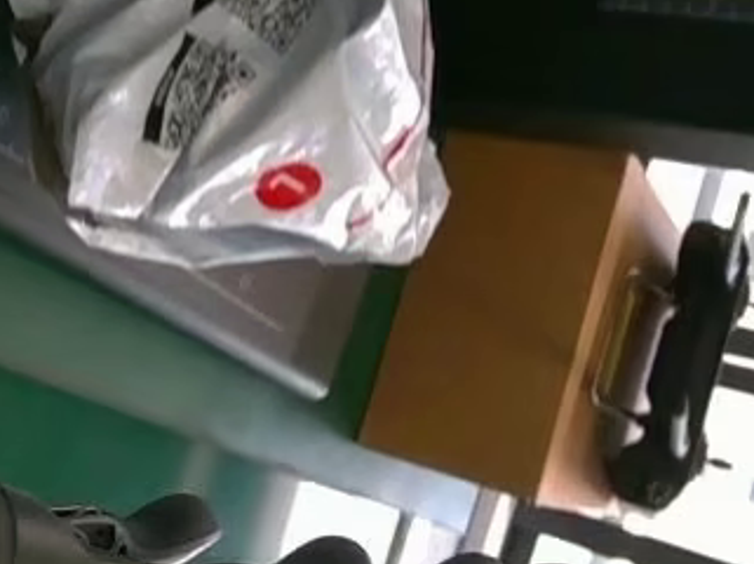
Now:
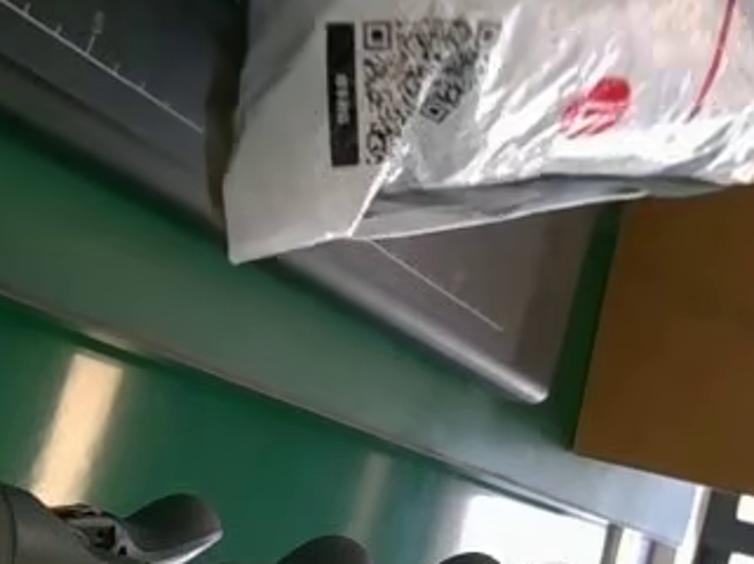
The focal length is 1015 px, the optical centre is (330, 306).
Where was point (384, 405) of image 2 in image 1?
[163, 394]
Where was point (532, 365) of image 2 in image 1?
[313, 364]
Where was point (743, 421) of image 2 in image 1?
[512, 426]
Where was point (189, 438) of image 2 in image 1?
out of view
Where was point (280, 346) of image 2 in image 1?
[56, 334]
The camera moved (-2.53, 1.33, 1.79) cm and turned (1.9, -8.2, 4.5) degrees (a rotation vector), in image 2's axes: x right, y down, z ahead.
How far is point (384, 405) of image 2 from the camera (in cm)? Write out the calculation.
Same point in image 1: (163, 394)
Lens distortion: small
With the camera's turn undone = (163, 394) rotated by (-1.9, 8.2, -4.5) degrees = (318, 434)
Parallax in x = 318 - 384 = -66 px
Pixels from centre = 318 - 330 = -12 px
Depth = (focal length * move right - pixels from centre * move ahead) / parallax = (1015 * (-2.53) - (-12) * 1.79) / (-66) = (-2567.95 - (-21.48)) / (-66) = -2546.47 / (-66) = 38.6 cm
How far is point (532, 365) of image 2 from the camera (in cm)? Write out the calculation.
Same point in image 1: (313, 364)
Lens distortion: small
With the camera's turn undone = (313, 364) rotated by (-1.9, 8.2, -4.5) degrees = (465, 394)
Parallax in x = 465 - 532 = -67 px
Pixels from centre = 465 - 330 = 135 px
Depth = (focal length * move right - pixels from centre * move ahead) / parallax = (1015 * (-2.53) - 135 * 1.79) / (-67) = (-2567.95 - 241.65) / (-67) = -2809.6 / (-67) = 41.9 cm
